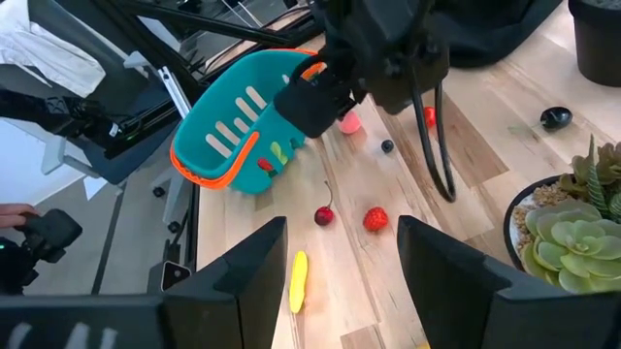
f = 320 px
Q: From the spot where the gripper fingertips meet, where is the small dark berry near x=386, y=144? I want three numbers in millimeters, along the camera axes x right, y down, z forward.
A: 78, -57, 291
